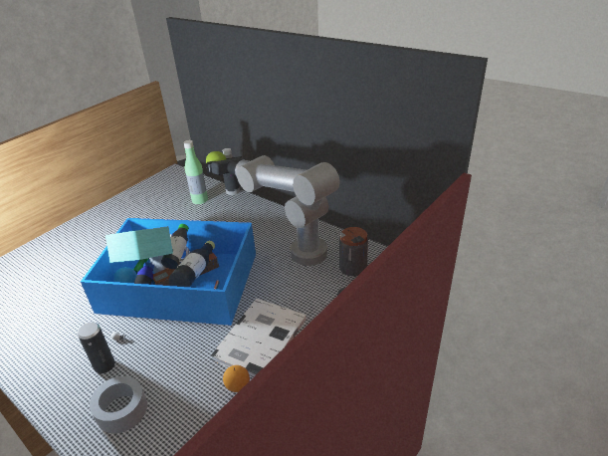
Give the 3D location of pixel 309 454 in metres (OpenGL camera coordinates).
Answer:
(0.012, -0.476, -1.008)

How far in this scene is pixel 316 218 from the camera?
1387 mm

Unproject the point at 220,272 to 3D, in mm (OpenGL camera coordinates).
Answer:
(-250, -132, -1437)

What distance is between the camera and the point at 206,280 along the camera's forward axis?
4.626ft

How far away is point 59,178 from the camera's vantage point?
1.64 meters

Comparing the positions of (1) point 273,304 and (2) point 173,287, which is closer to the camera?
(2) point 173,287

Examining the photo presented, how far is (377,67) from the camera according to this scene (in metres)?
1.37

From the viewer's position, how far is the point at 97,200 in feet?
5.86

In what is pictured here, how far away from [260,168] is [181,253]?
13.42 inches

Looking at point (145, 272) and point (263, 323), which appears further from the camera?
point (145, 272)

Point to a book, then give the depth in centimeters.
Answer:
[259,337], 120.4 centimeters

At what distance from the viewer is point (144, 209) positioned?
175.0 centimetres

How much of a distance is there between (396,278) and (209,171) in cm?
79.6

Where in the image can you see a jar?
(353, 251)

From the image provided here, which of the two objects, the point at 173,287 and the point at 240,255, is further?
the point at 240,255

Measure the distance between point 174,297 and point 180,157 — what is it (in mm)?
1459

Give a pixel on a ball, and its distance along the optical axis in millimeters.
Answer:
(124, 275), 1345 millimeters

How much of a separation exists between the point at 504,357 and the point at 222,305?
1623 millimetres

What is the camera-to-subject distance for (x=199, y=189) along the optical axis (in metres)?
1.73

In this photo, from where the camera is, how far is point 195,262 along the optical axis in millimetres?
1308
